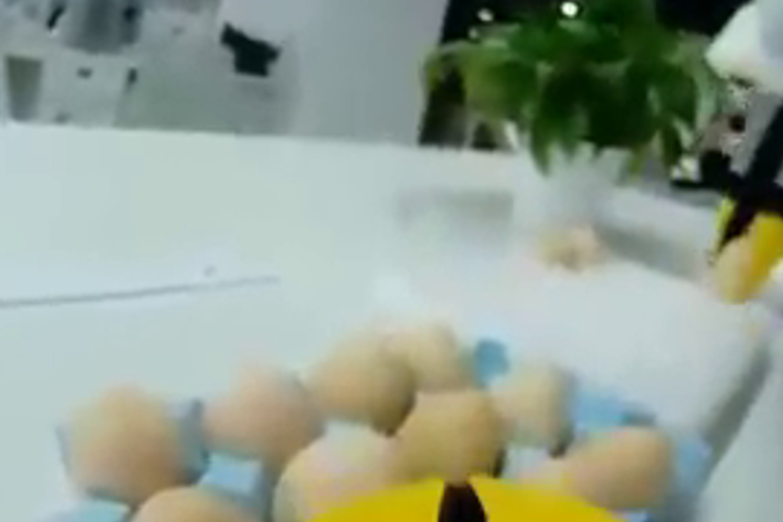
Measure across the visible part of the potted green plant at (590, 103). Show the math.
Actual size ≈ 24.4 cm
Edge pixels: (530, 16), (634, 166)
Size in the image = √((634 - 530)² + (166 - 16)²) = 183 px
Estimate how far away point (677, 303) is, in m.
0.503
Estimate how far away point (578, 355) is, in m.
0.350
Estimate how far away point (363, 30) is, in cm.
328.7
